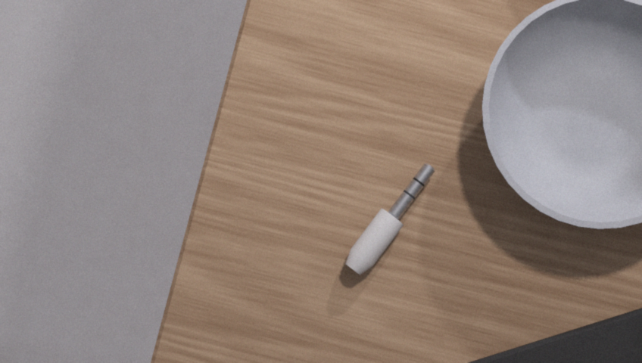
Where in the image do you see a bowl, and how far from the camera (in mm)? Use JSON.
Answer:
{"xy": [571, 111], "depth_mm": 770}

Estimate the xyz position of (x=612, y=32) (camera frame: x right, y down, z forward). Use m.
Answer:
(0.138, -0.070, 0.764)

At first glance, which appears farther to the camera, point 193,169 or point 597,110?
point 193,169

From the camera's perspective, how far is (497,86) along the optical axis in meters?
0.751

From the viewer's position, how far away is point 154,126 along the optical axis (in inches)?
61.57

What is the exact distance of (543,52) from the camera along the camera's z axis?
0.766 meters

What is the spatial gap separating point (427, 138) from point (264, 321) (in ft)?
0.383

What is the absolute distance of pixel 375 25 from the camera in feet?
2.549

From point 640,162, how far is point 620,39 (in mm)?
59

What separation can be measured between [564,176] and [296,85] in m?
0.135

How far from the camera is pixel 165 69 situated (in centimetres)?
156.7

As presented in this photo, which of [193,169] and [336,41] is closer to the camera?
[336,41]

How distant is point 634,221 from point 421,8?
0.144 metres

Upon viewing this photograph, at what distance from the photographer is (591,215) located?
2.452 ft

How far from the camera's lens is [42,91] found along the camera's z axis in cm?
156.6

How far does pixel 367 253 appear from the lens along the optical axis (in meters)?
0.757

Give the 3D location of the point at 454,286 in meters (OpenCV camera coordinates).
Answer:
(0.064, 0.050, 0.770)

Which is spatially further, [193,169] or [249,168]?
[193,169]
